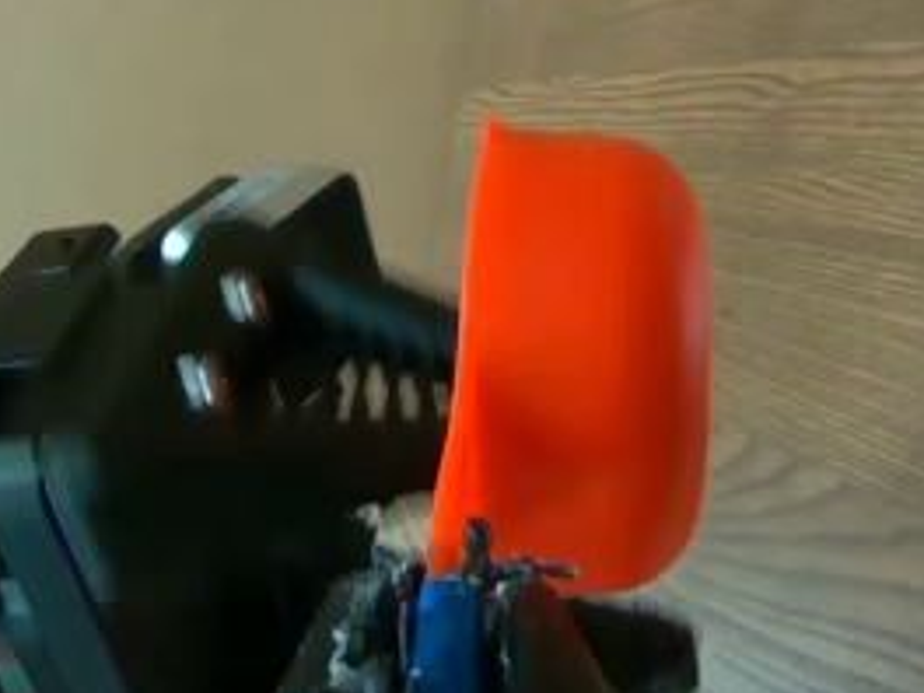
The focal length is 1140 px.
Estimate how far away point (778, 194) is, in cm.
48.0
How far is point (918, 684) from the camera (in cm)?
35.6
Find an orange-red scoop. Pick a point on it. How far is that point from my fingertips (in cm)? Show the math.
Where the fingertips would meet: pixel (478, 636), depth ~ 9.5 cm
Orange-red scoop: pixel (579, 404), depth ~ 12.6 cm
Ahead = object depth - fingertip depth = 12.6 - 9.5 = 3.1 cm
Right of the fingertips ~ 1.1 cm
Down from the fingertips ~ -1.4 cm
Distance = sqrt(ahead**2 + right**2 + down**2) = sqrt(3.1**2 + 1.1**2 + (-1.4)**2) = 3.6 cm
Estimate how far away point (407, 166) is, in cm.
96.1
